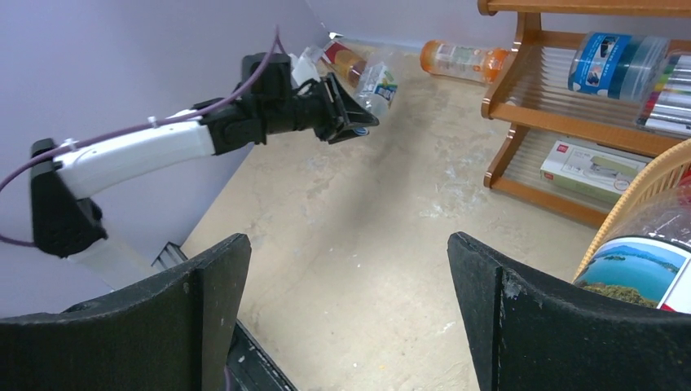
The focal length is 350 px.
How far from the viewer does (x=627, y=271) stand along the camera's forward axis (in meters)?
0.176

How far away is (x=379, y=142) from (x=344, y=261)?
0.854 feet

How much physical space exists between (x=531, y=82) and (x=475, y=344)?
452 mm

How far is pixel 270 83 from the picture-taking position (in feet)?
1.646

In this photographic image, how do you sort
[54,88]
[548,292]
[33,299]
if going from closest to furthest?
[548,292] → [54,88] → [33,299]

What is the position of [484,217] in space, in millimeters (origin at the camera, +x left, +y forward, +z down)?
(-214, 568, 27)

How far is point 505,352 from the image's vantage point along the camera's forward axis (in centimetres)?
9.5

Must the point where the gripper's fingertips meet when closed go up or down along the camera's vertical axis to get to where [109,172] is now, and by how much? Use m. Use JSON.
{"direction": "up", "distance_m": 0.051}

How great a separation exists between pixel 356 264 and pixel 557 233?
1.076 ft

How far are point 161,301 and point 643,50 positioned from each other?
1.500 feet

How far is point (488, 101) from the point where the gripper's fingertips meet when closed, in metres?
0.381

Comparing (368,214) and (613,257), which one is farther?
(368,214)

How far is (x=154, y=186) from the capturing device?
0.847 metres

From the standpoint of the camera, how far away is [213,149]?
0.497 metres

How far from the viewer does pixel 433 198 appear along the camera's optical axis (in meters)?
0.626

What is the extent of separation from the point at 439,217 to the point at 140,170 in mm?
458

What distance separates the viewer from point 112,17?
67.2 centimetres

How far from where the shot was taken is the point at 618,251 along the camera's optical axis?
0.190 meters

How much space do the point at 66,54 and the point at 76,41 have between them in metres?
0.029

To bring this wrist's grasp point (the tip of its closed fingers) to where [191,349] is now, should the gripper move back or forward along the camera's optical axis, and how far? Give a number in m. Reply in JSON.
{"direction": "back", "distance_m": 0.055}

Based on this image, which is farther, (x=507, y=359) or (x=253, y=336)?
(x=253, y=336)

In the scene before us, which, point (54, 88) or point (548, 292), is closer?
point (548, 292)

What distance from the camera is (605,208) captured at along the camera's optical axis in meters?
0.477

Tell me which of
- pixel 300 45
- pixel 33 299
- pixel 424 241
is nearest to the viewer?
pixel 424 241

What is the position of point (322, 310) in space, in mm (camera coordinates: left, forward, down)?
(54, 636, 200)

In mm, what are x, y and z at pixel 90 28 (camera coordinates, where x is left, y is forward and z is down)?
(495, 656, -326)

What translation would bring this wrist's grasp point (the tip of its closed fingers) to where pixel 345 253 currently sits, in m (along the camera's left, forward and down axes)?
(0.010, 0.514, 0.085)
